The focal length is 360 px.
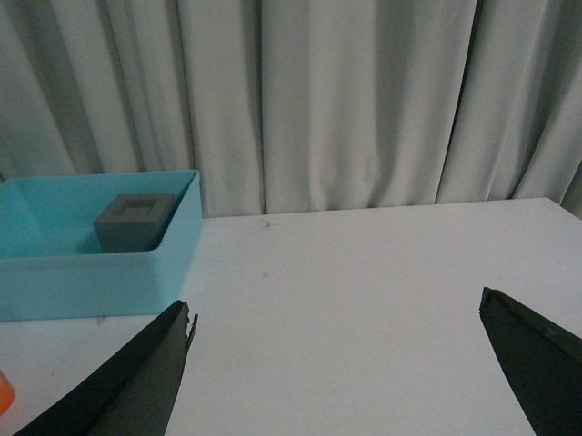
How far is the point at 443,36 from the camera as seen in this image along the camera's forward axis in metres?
0.510

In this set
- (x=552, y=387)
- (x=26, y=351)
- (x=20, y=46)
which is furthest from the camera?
(x=20, y=46)

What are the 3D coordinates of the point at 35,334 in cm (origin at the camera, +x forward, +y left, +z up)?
(43.3, 31.0, -13.6)

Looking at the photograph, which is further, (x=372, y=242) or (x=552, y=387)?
(x=372, y=242)

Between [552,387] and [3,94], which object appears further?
[3,94]

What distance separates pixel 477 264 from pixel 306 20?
421 mm

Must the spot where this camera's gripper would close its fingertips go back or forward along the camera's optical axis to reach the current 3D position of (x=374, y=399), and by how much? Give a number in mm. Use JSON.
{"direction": "forward", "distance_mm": 253}

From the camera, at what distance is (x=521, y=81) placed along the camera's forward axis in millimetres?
554

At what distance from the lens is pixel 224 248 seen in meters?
0.579

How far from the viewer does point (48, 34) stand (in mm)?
490

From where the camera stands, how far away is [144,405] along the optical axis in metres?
0.075

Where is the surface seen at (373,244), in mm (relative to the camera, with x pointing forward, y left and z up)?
(576, -130, -36)

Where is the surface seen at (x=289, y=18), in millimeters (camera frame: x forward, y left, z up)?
(481, 2, 273)

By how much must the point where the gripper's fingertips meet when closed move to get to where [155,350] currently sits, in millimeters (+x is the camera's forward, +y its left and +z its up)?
(-21, 38, -6)

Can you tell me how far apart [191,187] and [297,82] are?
0.725 ft

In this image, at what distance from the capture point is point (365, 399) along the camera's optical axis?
1.159 feet

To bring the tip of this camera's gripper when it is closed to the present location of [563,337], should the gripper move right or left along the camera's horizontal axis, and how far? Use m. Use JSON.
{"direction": "right", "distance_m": 0.051}

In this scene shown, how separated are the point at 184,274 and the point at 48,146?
11.92 inches

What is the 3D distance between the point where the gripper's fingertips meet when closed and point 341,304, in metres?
0.379

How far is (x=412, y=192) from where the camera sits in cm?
66.6

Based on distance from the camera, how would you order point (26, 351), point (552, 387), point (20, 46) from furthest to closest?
point (20, 46) > point (26, 351) > point (552, 387)

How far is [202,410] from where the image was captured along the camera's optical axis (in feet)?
1.140

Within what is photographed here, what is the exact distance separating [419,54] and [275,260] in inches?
14.52

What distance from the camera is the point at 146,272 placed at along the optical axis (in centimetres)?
41.1

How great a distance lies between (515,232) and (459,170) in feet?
0.457

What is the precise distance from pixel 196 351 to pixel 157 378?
13.94 inches

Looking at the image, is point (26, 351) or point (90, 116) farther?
point (90, 116)
